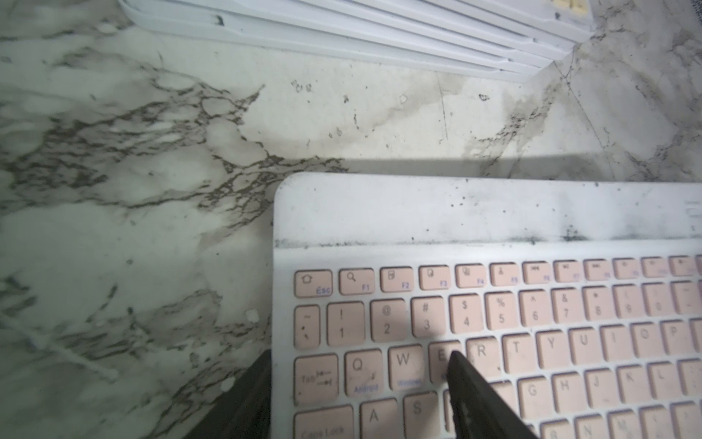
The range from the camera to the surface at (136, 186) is eight centimetres.
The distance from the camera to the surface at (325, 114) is ten centimetres.
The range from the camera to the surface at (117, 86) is eight centimetres.
